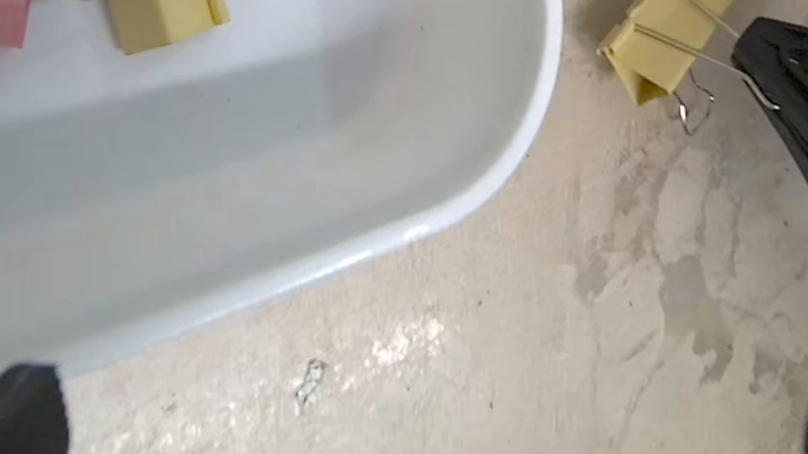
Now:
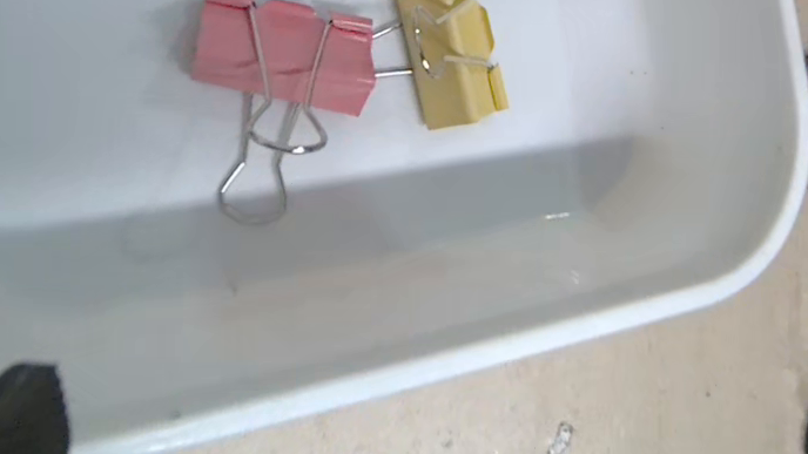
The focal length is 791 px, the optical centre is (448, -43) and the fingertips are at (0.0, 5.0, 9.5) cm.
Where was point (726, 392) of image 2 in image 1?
[499, 297]
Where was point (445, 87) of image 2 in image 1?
[138, 3]
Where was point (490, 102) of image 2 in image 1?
[205, 16]
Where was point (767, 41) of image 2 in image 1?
out of view
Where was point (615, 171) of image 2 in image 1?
[368, 80]
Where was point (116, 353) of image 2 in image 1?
out of view
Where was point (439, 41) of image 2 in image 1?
out of view
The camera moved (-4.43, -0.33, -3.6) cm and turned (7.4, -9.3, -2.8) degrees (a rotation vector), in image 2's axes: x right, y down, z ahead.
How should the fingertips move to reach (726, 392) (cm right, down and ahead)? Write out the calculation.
In image 1: (499, 297)
Lens distortion: small
Without the rotation = (499, 297) rotated by (-7.4, 9.3, 2.8) degrees = (618, 442)
Shift in x = 618 - 726 = -108 px
Pixels from centre = 618 - 448 = 170 px
Depth = (focal length × move right - pixels from centre × move ahead) / shift = (791 × (-4.43) - 170 × (-3.6)) / (-108) = (-3504.13 - (-612)) / (-108) = -2892.13 / (-108) = 26.8 cm
Right of the camera ≈ 9.5 cm
Down from the camera ≈ 13.9 cm
From the fingertips = (right, down, depth) - fingertips = (9.5, 13.9, 26.8) - (0.0, 5.0, 9.5) = (9.5, 8.9, 17.3) cm
If I closed now, would that point be between the fingertips? no
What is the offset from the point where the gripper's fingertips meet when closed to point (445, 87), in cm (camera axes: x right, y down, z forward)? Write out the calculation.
In image 1: (138, 3)
Lens distortion: small
Without the rotation = (138, 3) rotated by (-7.4, 9.3, 2.8) degrees = (271, 91)
Shift in x = 271 - 445 = -174 px
Pixels from centre = 271 - 448 = -177 px
Depth = (focal length × move right - pixels from centre × move ahead) / shift = (791 × (-4.43) - (-177) × (-3.6)) / (-174) = (-3504.13 - 637.2) / (-174) = -4141.33 / (-174) = 23.8 cm
Right of the camera ≈ -0.1 cm
Down from the camera ≈ 3.7 cm
From the fingertips = (right, down, depth) - fingertips = (-0.1, 3.7, 23.8) - (0.0, 5.0, 9.5) = (-0.1, -1.3, 14.3) cm
If I closed now, would that point be between the fingertips? no
